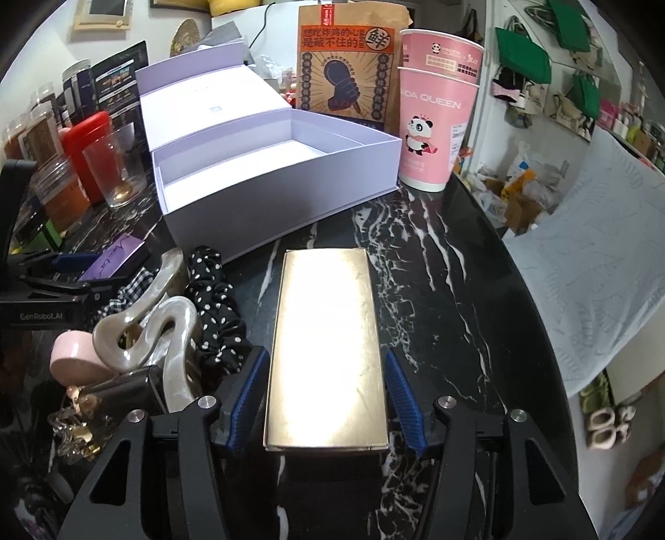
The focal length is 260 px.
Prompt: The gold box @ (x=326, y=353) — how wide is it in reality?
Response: Probably around 4.2 centimetres.

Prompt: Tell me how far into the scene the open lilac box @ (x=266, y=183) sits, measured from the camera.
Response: Its depth is about 16.2 centimetres.

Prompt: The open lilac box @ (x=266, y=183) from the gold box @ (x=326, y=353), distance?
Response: Close to 12.3 centimetres.

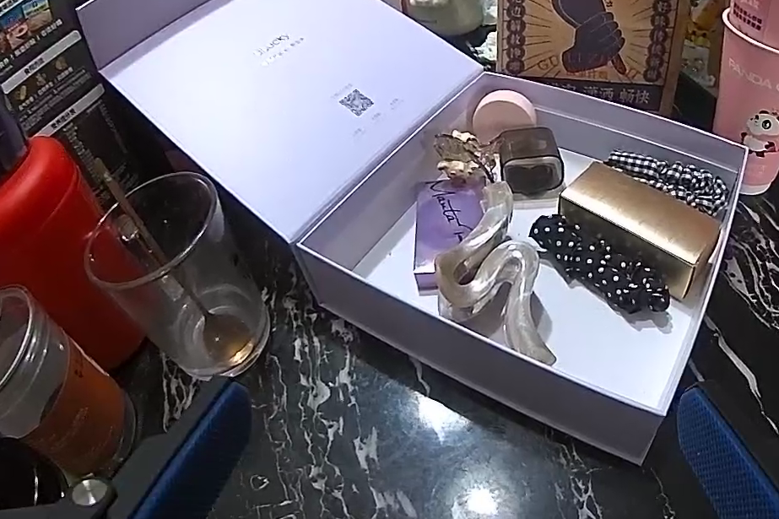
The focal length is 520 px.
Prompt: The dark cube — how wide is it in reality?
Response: Probably around 4.2 centimetres.

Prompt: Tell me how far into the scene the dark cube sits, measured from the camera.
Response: Its depth is about 35.6 centimetres.

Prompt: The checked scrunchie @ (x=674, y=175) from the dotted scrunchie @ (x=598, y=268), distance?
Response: Close to 9.9 centimetres.

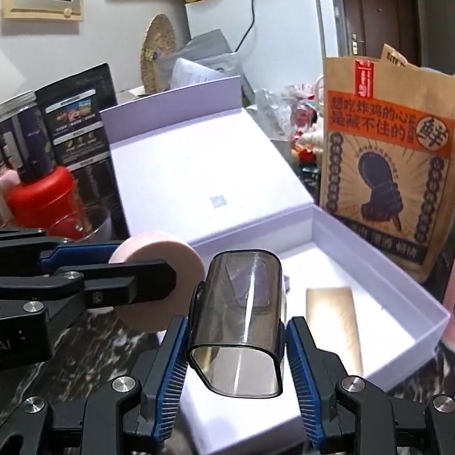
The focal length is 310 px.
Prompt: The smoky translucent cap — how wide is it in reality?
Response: Probably around 3.1 centimetres.

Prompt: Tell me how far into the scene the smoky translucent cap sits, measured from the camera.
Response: Its depth is about 9.2 centimetres.

